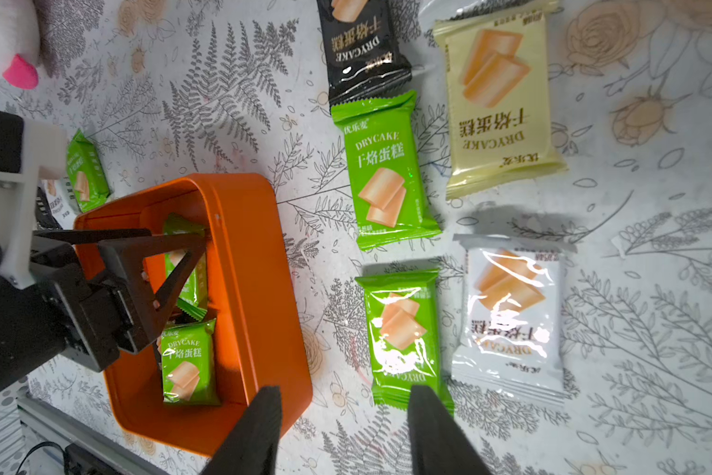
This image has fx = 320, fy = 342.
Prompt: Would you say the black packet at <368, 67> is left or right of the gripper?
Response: That's right.

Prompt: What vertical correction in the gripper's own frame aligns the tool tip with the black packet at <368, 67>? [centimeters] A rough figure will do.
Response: The gripper should go 8 cm up.

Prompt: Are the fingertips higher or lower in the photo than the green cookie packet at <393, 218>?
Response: In the photo, the fingertips appear lower than the green cookie packet at <393, 218>.

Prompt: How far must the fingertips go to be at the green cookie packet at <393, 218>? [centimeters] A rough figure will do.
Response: It measures 11 cm.

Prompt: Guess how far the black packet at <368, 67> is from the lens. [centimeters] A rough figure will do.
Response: I'd say 18 cm.

